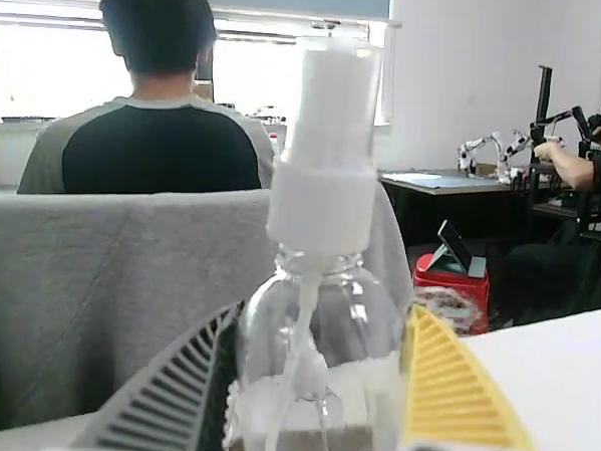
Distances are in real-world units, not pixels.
Tell me how far it is between the spot at 371,363 and the spot at 566,55. Use a full sentence. Going straight from the spot at 371,363 to the spot at 566,55 covers 3.53 meters.
What is the depth value of the spot at 26,319? Tell me briefly. The depth at the spot at 26,319 is 0.43 meters.
Estimate how far from the lens the spot at 371,363 is. Use a full sentence. Looking through the camera, the spot at 371,363 is about 0.10 meters away.
How far is the spot at 4,386 away from the spot at 433,83? Use a full sentence. A straight line from the spot at 4,386 to the spot at 433,83 would be 3.06 meters long.
How far apart, point to point, are the spot at 580,1 and the spot at 6,3? Use a full sentence. The 3D distance between the spot at 580,1 and the spot at 6,3 comes to 3.37 meters.
Compute the depth of the spot at 566,55 in camera coordinates. Use a full sentence. Looking through the camera, the spot at 566,55 is about 2.97 meters away.
The spot at 6,3 — depth? Use a full sentence. The spot at 6,3 has a depth from the camera of 2.37 meters.
